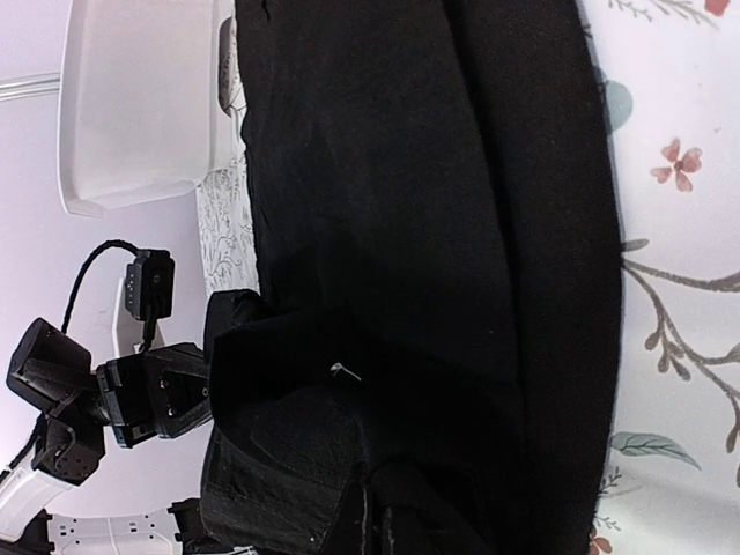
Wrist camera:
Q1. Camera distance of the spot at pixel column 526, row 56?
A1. Roughly 0.078 metres from the viewpoint.

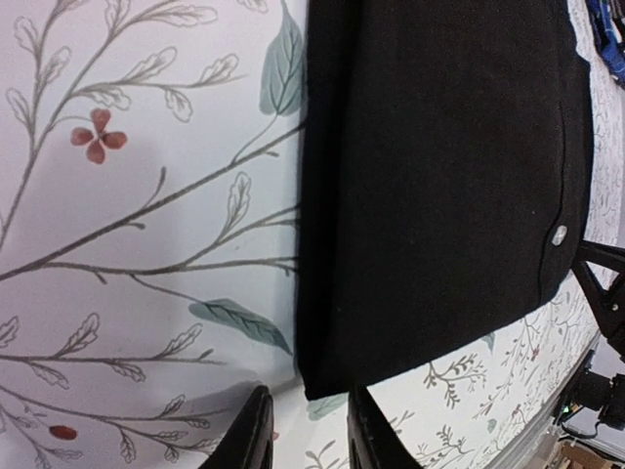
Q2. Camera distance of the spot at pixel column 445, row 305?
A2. Roughly 0.126 metres from the viewpoint.

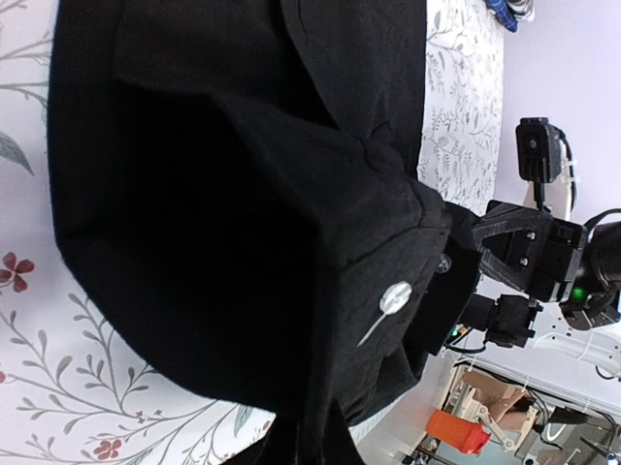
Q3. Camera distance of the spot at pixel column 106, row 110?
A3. Roughly 0.096 metres from the viewpoint.

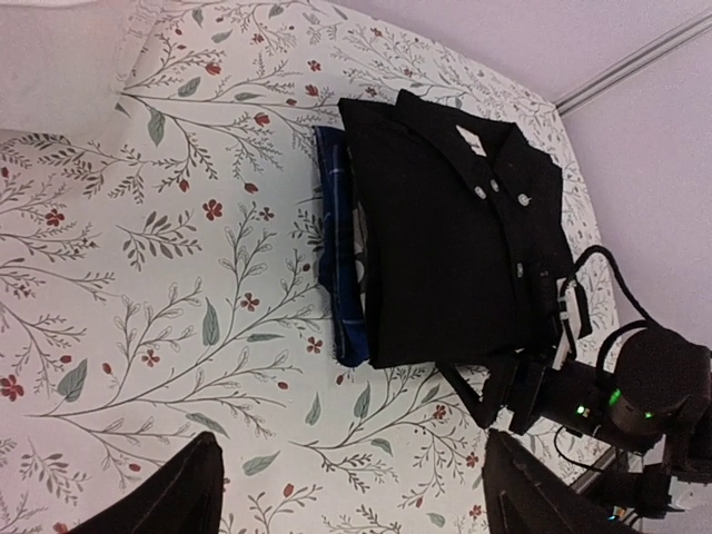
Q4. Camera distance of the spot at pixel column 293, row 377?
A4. Roughly 0.283 metres from the viewpoint.

